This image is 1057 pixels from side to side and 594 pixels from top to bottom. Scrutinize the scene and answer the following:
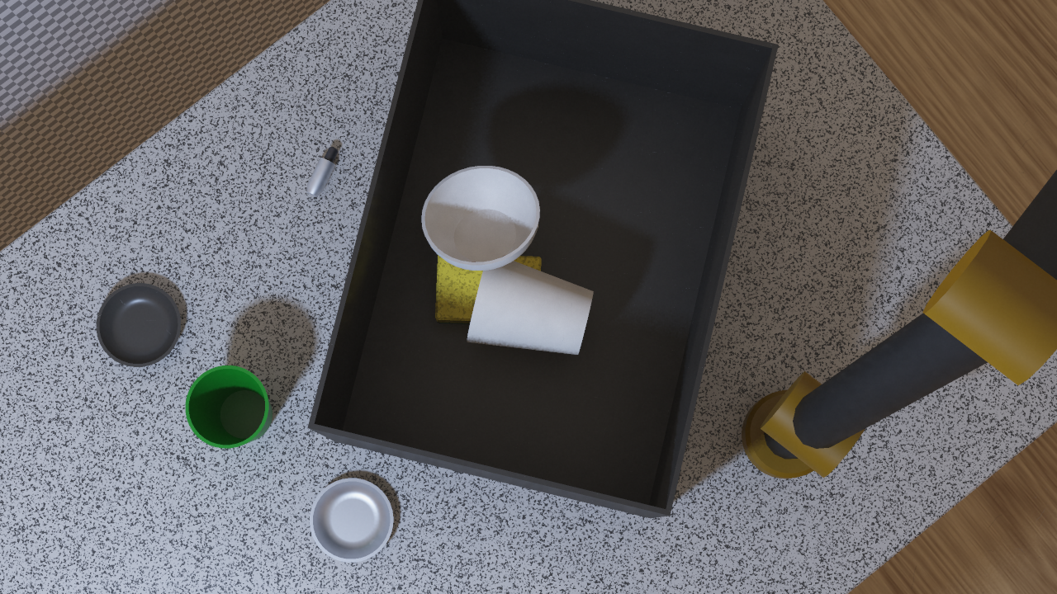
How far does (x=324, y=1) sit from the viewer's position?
97.76 inches

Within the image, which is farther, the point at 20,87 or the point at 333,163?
the point at 20,87

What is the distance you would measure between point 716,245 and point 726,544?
281mm

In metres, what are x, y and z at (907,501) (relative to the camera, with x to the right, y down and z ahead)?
(0.350, 0.189, 1.678)

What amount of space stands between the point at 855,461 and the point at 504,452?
325 millimetres

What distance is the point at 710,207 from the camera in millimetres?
1710

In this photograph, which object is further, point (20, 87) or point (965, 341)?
point (20, 87)

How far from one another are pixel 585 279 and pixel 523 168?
0.395 ft

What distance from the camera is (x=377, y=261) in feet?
5.371

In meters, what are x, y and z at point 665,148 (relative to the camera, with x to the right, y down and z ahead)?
(0.129, -0.140, 1.717)

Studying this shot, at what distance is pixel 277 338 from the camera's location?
1.694 m

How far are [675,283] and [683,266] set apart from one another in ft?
0.059

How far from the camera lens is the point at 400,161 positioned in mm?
1623

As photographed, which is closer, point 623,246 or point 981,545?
point 623,246

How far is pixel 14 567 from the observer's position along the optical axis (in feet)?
5.464

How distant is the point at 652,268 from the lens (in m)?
1.702

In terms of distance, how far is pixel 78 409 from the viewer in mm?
1685
